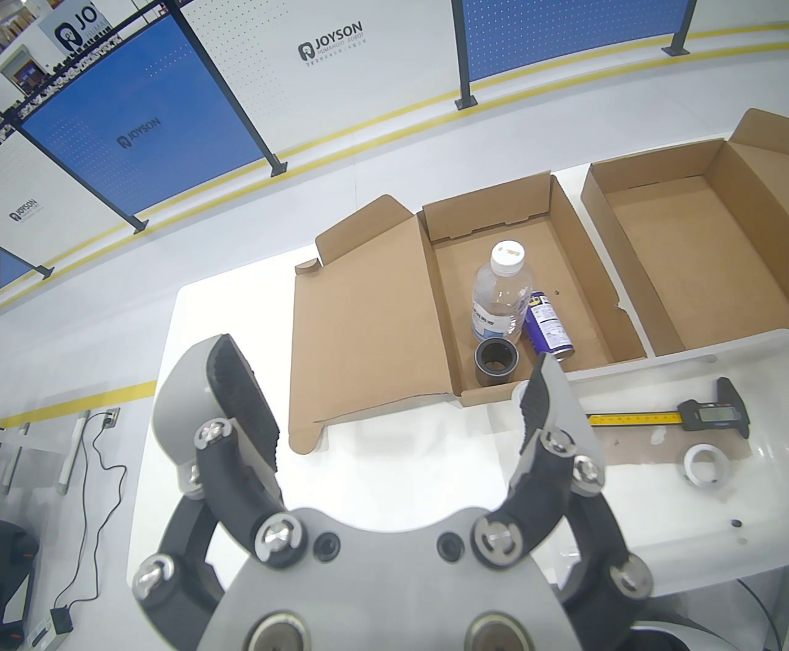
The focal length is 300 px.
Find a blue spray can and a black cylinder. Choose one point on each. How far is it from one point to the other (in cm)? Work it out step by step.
Blue spray can: at (548, 323), depth: about 37.4 cm
Black cylinder: at (498, 361), depth: about 36.9 cm
Difference in the image plane: about 8.2 cm
Depth difference = 37.4 - 36.9 = 0.5 cm
Total distance = sqrt(difference in the image plane^2 + depth difference^2) = sqrt(8.2^2 + 0.5^2) = 8.2 cm
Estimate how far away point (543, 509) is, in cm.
6.9
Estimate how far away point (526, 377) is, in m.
0.40
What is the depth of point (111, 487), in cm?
145.2
